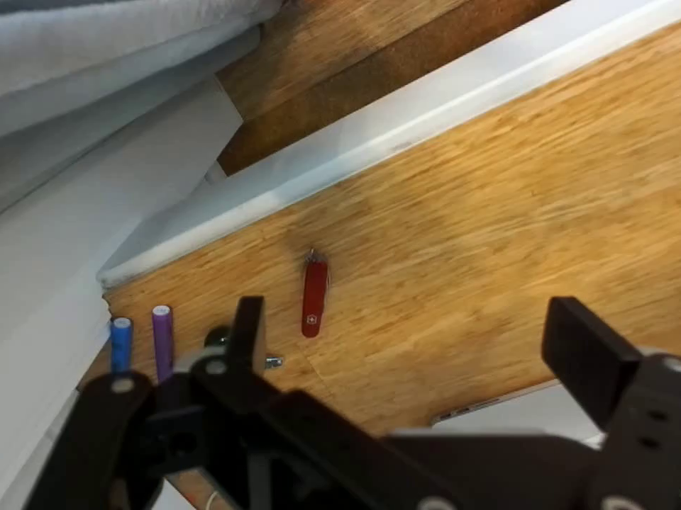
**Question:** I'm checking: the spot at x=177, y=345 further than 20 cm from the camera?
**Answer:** yes

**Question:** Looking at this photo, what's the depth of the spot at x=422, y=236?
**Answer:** ~47.2 cm

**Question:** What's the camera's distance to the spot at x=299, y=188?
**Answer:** ~45.8 cm

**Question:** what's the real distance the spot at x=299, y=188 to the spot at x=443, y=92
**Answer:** ~14.9 cm

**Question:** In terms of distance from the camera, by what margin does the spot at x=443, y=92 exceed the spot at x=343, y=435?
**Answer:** ~36.7 cm

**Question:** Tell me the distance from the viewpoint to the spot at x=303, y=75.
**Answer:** ~110.0 cm

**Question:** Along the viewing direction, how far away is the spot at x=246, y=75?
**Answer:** ~110.5 cm

